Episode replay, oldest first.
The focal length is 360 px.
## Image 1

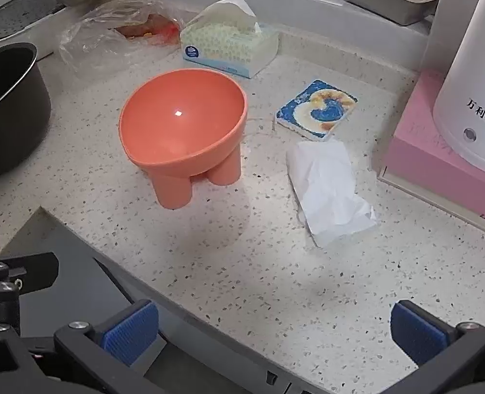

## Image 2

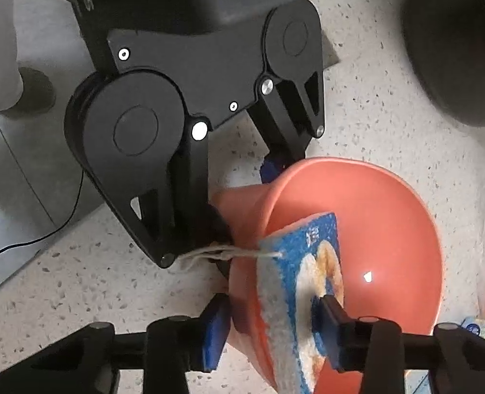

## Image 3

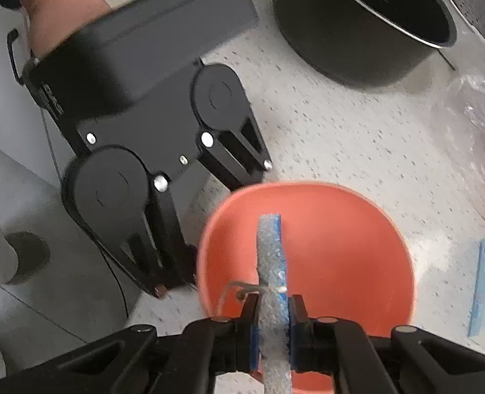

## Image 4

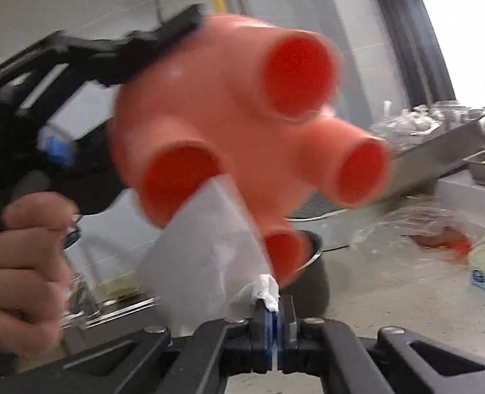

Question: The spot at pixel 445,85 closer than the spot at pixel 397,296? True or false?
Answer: false

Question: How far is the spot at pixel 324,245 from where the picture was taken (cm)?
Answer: 73.2 cm

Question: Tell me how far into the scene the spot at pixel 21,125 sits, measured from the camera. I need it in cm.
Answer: 15.5 cm

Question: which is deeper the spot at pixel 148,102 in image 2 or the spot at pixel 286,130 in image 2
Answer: the spot at pixel 286,130 in image 2

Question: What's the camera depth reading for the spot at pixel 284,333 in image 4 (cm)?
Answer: 9.6 cm

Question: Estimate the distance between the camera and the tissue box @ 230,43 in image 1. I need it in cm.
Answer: 47.3 cm

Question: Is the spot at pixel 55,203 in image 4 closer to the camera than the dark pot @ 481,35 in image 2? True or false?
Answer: true

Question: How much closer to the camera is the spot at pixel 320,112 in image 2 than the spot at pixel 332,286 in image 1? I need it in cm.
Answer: 12.2 cm

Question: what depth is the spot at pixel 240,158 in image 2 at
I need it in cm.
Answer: 22.4 cm

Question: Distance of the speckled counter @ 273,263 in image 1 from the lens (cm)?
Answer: 32.0 cm

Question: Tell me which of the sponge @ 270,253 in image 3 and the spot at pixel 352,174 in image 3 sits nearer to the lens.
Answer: the sponge @ 270,253 in image 3

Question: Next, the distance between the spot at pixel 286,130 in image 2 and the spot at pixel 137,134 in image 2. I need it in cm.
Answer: 7.8 cm

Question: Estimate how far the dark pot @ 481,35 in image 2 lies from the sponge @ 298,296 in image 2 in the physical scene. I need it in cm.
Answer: 24.9 cm

